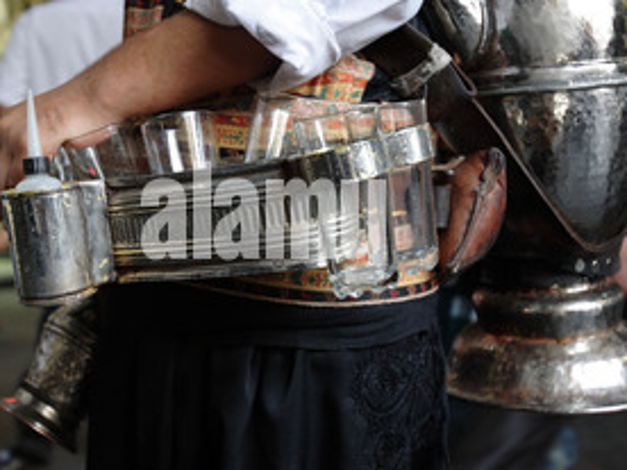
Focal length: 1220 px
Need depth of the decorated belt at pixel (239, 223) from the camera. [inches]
58.7 inches

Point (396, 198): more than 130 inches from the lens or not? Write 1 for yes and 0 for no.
0

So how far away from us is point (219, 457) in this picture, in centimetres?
161.9 centimetres

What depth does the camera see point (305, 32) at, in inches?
58.8 inches

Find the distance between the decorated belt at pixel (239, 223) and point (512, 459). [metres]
1.299 metres

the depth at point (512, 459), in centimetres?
256.6 centimetres

